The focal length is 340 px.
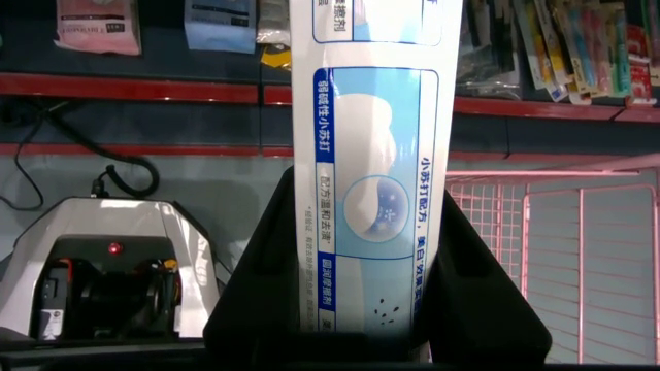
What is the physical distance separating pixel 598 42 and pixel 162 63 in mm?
933

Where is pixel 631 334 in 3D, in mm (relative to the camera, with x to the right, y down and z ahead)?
(1248, 597, 1376)

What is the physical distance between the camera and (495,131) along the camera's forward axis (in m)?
1.18

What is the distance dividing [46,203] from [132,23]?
769mm

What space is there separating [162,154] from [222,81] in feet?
1.75

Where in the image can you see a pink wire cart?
(578,247)

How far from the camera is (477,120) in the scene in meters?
1.17

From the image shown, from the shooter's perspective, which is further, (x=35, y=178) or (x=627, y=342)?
(x=627, y=342)

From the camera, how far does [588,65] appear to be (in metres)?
0.75

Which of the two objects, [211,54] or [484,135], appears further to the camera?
[484,135]

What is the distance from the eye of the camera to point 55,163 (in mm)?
1025

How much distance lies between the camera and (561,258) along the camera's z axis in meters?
1.31

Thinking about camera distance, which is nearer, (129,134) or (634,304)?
(129,134)

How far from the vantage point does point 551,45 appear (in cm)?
73.5

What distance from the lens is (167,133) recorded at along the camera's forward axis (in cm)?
101.6

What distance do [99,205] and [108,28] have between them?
461 millimetres

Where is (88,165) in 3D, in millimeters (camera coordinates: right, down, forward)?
(-725, -68, 1039)

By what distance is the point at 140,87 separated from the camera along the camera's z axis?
1.989ft
